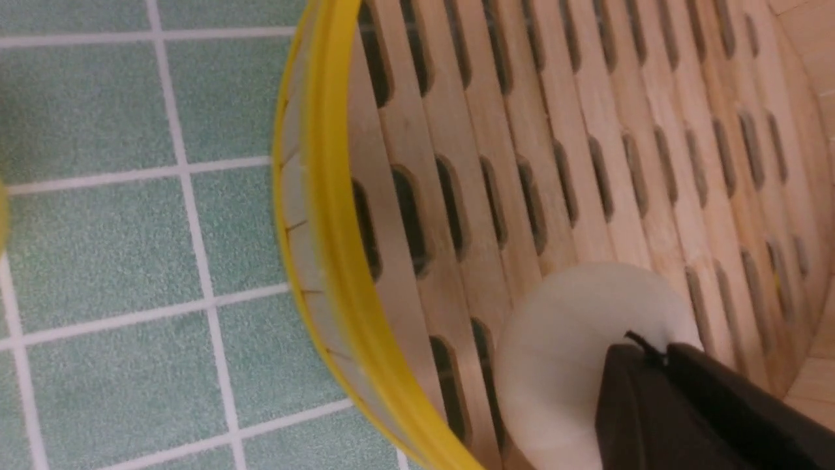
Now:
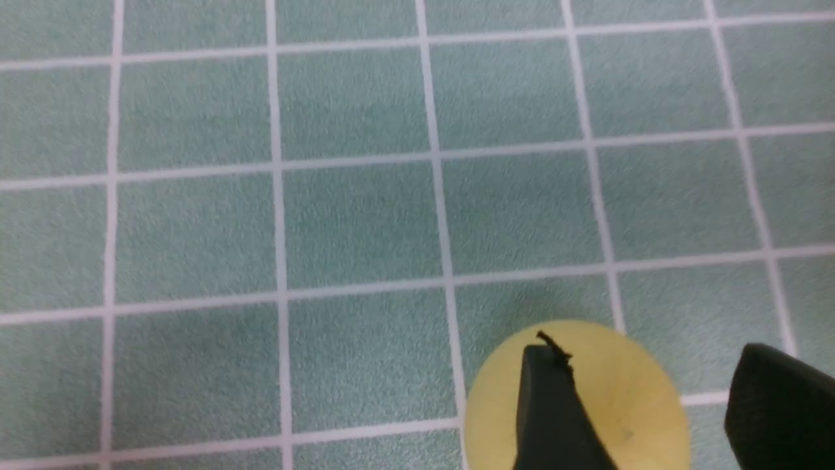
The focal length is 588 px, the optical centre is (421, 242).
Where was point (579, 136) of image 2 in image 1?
out of view
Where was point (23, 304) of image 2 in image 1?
out of view
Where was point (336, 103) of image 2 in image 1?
out of view
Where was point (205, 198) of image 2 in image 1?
out of view
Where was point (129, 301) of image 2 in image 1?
out of view
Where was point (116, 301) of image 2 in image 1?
out of view
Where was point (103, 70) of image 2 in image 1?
out of view
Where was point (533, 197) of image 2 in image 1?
out of view
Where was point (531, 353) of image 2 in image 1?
on the gripper
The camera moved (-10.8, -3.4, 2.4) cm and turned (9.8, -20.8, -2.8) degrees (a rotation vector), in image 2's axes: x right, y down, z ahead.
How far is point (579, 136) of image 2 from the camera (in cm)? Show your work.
Match in image 1: out of view, so can't triangulate
Depth ≈ 19.4 cm
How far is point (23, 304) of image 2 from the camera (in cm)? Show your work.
Match in image 1: out of view, so can't triangulate
Depth ≈ 17.3 cm
